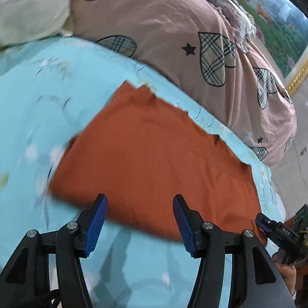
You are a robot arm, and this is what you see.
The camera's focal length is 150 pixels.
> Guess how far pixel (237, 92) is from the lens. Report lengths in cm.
It's roughly 47.2 centimetres from the lens.
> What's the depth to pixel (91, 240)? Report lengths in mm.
Roughly 68 millimetres from the viewpoint.
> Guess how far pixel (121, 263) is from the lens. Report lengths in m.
The camera is 0.111 metres from pixel (121, 263).
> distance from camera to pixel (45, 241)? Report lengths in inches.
Depth: 2.1 inches.
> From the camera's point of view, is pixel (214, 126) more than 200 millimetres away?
yes
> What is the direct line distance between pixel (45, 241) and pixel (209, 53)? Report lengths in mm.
I get 548 millimetres.
